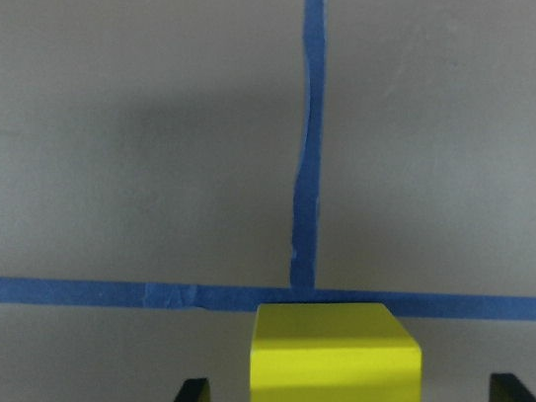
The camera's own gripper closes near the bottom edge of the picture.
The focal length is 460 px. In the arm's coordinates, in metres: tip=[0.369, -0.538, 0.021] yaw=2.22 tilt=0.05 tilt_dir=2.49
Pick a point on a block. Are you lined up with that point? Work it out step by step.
Block: pixel (333, 377)
Where the gripper would land: (346, 385)
Offset right in the image ~ -0.007 m
Offset up in the image ~ 0.014 m
Image right, in the arm's axes = (cos(yaw), sin(yaw)) = (cos(2.22), sin(2.22)) = (-0.605, 0.797)
Image up, in the arm's axes = (-sin(yaw), cos(yaw)) = (-0.797, -0.605)
Move = offset right * image right + offset up * image up = -0.007 * (-0.605, 0.797) + 0.014 * (-0.797, -0.605) = (-0.007, -0.014) m
Goal = tip + move = (0.369, -0.538) + (-0.007, -0.014) = (0.362, -0.552) m
Distance to move = sqrt((-0.007)**2 + (-0.014)**2) = 0.016 m
Lined up (within 0.02 m)? 0.016 < 0.02, so yes
